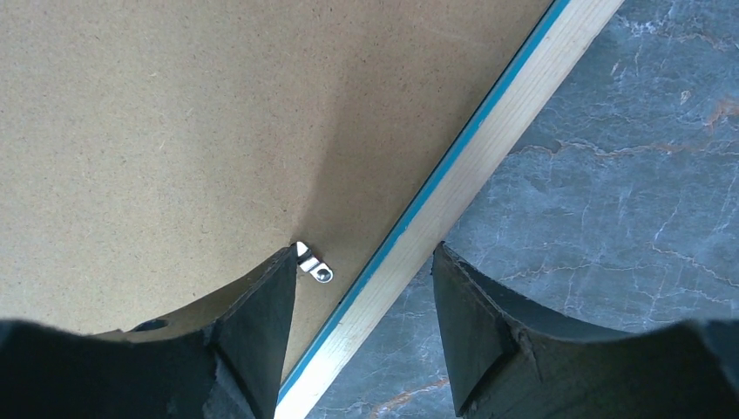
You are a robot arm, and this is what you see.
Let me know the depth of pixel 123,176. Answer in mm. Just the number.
139
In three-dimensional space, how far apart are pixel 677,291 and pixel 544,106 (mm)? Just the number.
123
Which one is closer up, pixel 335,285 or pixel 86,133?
pixel 86,133
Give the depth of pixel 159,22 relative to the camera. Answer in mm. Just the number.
120
